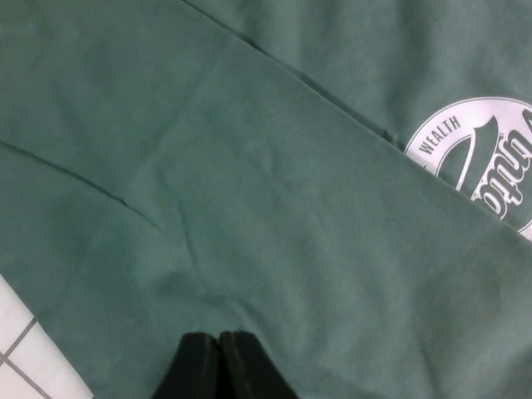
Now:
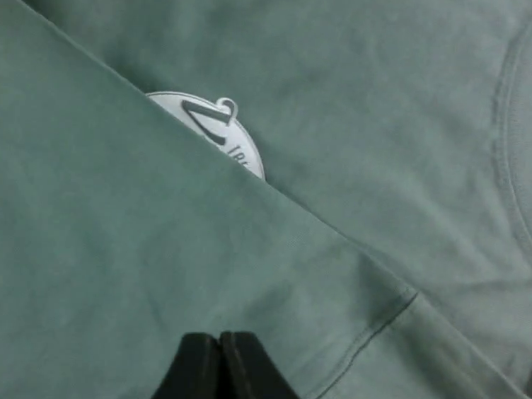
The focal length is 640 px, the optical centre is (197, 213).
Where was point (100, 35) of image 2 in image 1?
[464, 40]
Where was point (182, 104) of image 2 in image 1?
[523, 112]
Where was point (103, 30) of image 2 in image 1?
[468, 38]
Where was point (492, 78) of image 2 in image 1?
out of view
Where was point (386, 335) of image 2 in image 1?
out of view
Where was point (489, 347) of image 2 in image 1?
out of view
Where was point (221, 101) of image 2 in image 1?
out of view
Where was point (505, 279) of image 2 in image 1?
out of view
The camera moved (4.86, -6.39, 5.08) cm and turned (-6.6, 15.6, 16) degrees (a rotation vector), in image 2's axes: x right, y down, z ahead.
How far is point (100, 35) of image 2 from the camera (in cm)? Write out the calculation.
Match in image 1: (464, 40)
Lens distortion: small
With the camera's turn undone = (464, 40) rotated by (6.6, -15.6, -16) degrees = (220, -71)
Disparity in x = 220 - 100 = 120 px
Pixels from centre = 220 - 197 = 23 px
Depth = (focal length * move right - pixels from centre * move ahead) / disparity = (640 * 4.86 - 23 * 5.08) / 120 = (3110.4 - 116.84) / 120 = 2993.56 / 120 = 24.9 cm
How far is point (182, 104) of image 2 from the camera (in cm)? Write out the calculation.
Match in image 1: (523, 112)
Lens distortion: small
With the camera's turn undone = (523, 112) rotated by (6.6, -15.6, -16) degrees = (288, -11)
Disparity in y = -11 - 104 = -115 px
Pixels from centre = -11 - 213 = -224 px
Depth = (focal length * move down - pixels from centre * move ahead) / disparity = (640 * (-6.39) - (-224) * 5.08) / (-115) = (-4089.6 - (-1137.92)) / (-115) = -2951.68 / (-115) = 25.7 cm
